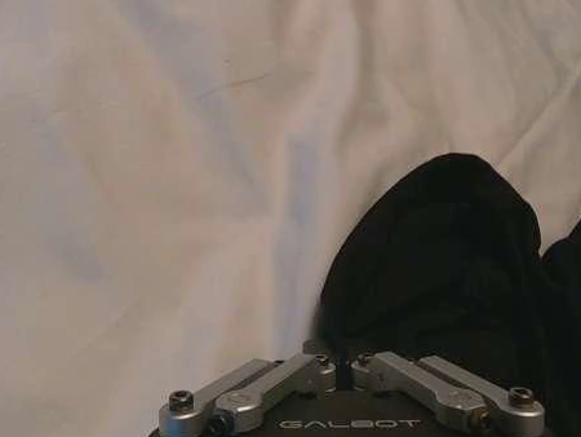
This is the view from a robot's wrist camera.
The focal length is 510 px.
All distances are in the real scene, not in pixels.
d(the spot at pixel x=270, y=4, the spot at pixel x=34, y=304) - 8.3 inches.
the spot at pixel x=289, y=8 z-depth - 12.1 inches.
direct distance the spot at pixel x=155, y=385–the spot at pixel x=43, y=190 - 3.3 inches.
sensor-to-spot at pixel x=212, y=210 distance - 9.1 inches.
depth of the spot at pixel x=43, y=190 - 7.5 inches.
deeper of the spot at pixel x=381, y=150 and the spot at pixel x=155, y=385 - The spot at pixel x=381, y=150.
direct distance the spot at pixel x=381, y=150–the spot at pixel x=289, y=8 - 4.0 inches.
